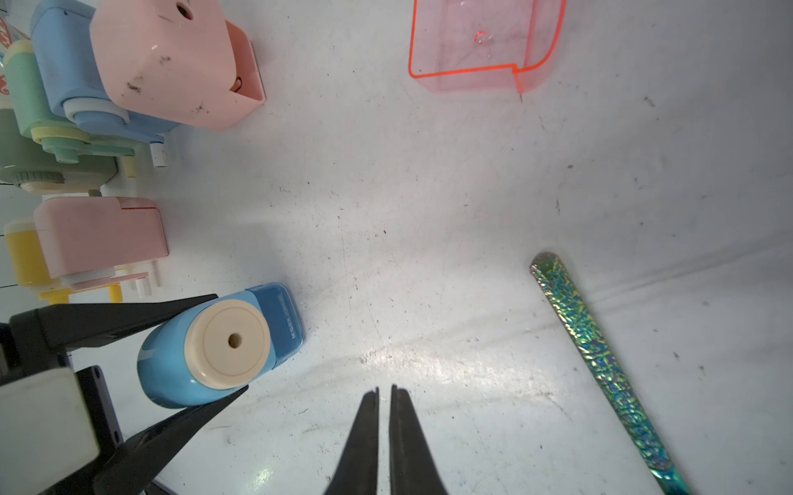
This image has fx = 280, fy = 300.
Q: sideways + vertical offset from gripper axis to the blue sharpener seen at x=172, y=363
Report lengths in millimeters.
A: 110 to the left; 25 down
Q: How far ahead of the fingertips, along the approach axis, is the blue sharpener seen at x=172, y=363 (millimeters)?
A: 39
